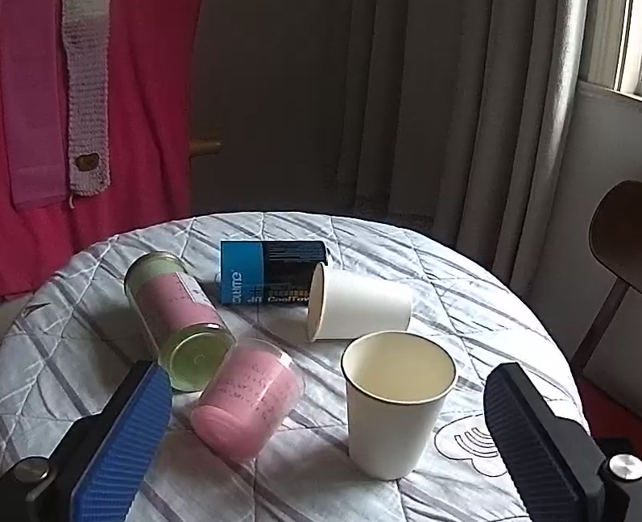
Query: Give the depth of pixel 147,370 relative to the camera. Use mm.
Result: 107
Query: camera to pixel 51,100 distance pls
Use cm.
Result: 102.9
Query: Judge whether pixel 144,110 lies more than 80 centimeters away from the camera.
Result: Yes.
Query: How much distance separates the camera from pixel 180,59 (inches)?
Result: 45.5
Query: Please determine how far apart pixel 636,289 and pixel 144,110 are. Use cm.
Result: 116.6
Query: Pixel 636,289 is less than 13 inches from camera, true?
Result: No.
